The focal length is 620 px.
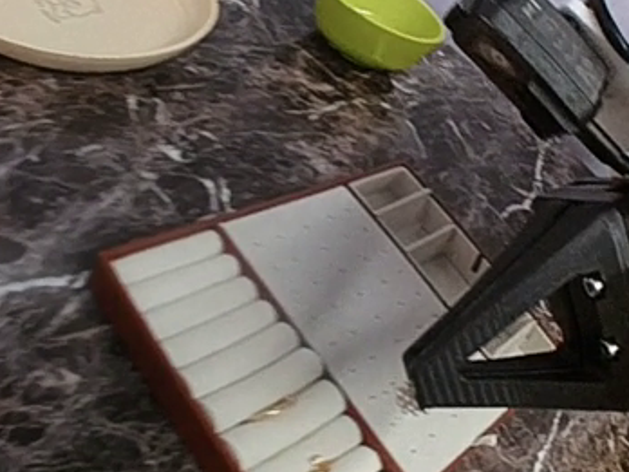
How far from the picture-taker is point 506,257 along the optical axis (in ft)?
0.665

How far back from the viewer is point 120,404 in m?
0.229

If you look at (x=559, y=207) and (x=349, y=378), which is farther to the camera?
(x=349, y=378)

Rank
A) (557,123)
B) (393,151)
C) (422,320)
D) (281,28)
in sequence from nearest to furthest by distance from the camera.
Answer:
(557,123) → (422,320) → (393,151) → (281,28)

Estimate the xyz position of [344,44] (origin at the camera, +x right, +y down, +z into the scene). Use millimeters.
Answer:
(26, -148, 468)

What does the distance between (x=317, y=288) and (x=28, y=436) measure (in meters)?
0.142

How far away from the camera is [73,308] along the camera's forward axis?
0.808 ft

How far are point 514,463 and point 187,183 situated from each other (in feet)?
0.748

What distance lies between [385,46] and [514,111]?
18.7cm

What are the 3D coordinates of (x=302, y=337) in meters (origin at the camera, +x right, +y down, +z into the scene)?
(-0.005, 0.043, 0.263)

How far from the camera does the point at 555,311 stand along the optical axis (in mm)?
212

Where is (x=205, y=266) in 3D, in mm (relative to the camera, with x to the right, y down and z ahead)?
(-47, 13, 264)

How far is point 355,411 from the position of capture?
250 mm

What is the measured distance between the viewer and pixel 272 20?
484mm

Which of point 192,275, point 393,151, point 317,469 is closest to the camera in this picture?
point 317,469

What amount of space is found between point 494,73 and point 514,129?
37.8 centimetres

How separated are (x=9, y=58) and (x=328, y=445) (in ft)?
0.919

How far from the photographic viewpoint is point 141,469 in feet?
0.710

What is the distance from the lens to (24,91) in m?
0.315

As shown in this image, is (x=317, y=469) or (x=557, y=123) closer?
(x=557, y=123)

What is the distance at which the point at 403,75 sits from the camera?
51.9 cm

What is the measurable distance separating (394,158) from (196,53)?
0.154 meters
